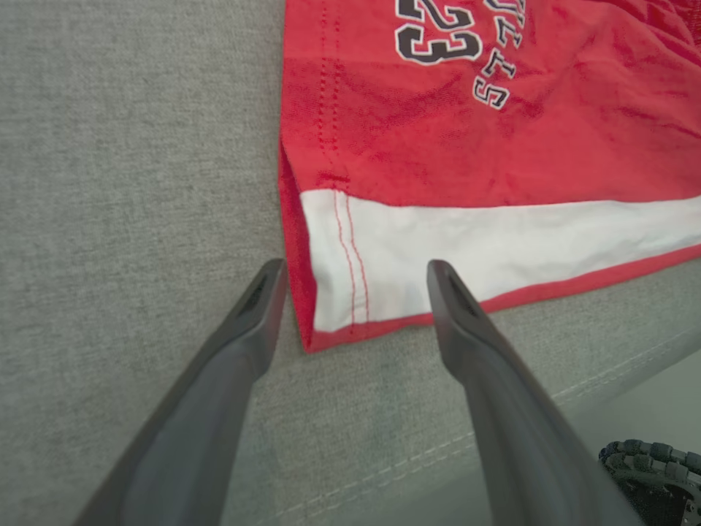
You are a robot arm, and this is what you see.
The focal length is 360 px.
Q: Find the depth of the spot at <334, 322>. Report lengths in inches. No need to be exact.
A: Approximately 4 inches.
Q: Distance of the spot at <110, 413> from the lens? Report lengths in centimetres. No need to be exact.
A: 9 centimetres, roughly.
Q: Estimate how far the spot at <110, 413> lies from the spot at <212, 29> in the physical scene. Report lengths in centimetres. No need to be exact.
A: Roughly 12 centimetres.
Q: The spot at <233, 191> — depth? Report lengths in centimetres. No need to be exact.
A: About 11 centimetres from the camera.
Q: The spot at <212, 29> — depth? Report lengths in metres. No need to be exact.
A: That's 0.12 metres.
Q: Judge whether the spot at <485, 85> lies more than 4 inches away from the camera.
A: Yep.
